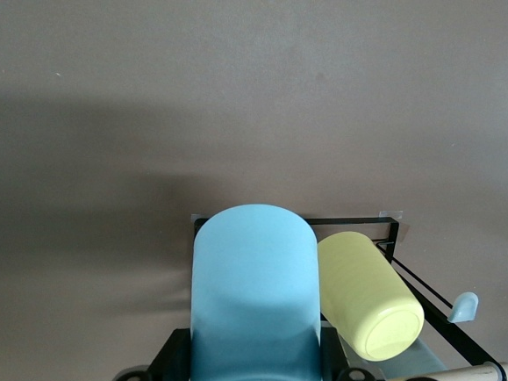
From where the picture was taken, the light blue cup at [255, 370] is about 13.1 centimeters away.
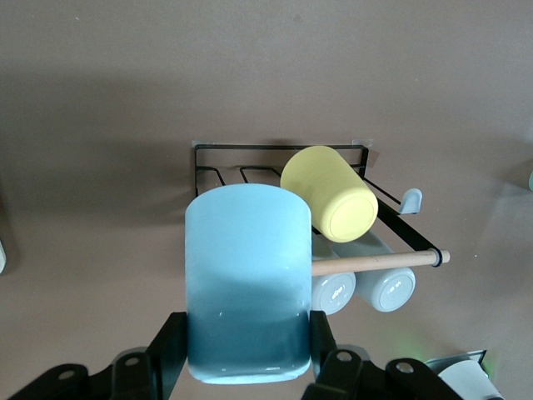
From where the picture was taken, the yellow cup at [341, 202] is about 27.5 centimeters away.
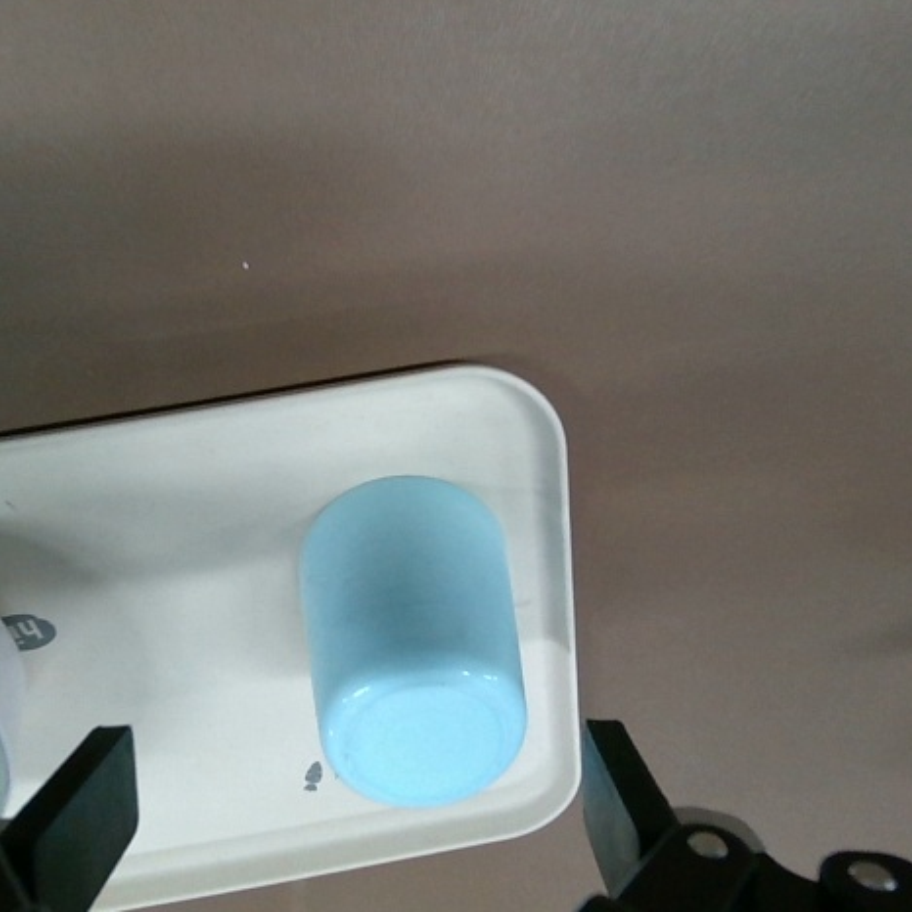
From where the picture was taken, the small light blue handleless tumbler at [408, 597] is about 21.5 centimeters away.
